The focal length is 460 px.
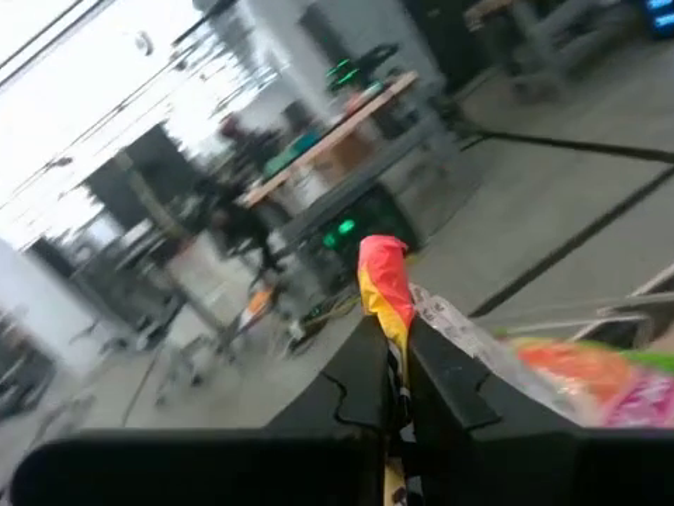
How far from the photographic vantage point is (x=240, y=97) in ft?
12.093

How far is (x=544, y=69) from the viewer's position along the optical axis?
3.158 metres

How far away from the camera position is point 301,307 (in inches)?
124.10

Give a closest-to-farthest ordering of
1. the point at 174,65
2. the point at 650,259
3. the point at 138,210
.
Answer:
the point at 650,259
the point at 138,210
the point at 174,65

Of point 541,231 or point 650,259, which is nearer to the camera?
point 650,259

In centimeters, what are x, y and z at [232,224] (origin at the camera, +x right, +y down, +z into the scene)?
(-74.6, -20.5, 329.3)

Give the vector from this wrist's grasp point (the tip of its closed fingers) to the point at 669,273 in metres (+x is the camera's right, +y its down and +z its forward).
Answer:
(0.230, -0.005, 0.214)

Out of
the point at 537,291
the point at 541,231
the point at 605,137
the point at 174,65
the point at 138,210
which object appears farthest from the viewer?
the point at 174,65

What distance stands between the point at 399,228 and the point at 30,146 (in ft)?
10.057

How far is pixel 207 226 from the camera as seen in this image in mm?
3184

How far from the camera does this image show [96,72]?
3.571 m

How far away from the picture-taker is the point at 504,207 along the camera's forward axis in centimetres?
253.6

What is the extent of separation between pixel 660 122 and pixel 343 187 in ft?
5.572

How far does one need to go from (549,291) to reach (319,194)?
172.6 centimetres

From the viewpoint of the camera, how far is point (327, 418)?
6.0 centimetres

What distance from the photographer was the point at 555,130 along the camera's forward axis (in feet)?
9.558

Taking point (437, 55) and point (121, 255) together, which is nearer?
point (121, 255)

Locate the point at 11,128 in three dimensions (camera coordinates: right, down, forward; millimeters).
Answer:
(-2558, -979, 3648)

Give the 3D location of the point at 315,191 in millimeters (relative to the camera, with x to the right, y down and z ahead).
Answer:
(-144, -411, 3083)

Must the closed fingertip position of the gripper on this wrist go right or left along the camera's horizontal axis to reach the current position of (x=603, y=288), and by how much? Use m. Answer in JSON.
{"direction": "right", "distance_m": 0.940}

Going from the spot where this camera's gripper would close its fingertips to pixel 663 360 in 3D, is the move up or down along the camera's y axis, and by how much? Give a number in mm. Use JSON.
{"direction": "down", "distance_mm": 27}

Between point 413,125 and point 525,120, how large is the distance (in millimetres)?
1043

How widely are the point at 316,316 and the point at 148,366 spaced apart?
2198 mm

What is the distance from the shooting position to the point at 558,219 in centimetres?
211.3

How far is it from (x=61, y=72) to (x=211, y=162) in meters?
1.510

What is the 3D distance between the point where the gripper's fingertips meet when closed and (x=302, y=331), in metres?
2.753

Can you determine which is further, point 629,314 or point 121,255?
point 121,255
